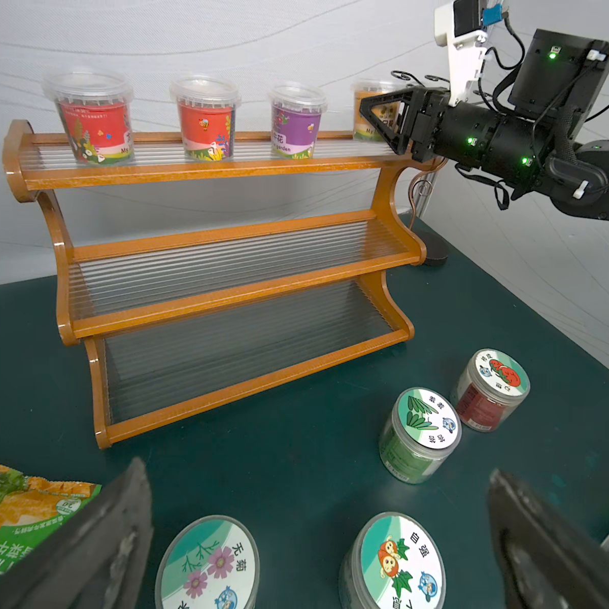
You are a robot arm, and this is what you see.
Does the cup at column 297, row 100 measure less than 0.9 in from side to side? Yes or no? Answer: no
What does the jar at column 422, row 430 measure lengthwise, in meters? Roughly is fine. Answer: 0.11
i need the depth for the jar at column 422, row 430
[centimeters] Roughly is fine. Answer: 41
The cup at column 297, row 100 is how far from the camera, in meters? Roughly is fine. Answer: 0.37
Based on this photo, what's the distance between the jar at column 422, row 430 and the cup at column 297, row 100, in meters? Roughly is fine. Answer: 0.38
